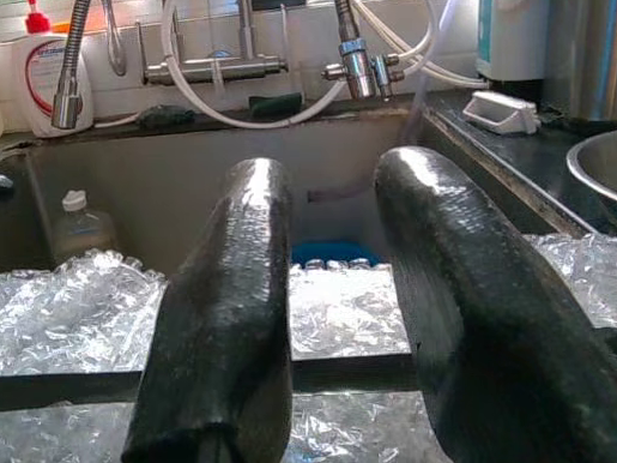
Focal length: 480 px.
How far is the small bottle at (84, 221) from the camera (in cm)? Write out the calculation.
Physical span ≈ 6.9 cm
Endpoints: (54, 229), (109, 215)
Apparent span = √((109 − 54)² + (229 − 215)²) = 57 px
Depth = focal length × physical span / apparent span = 480 × 6.9 / 57 = 58.1 cm
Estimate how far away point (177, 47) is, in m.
0.61
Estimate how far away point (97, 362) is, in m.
0.15
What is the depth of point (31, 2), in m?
0.62
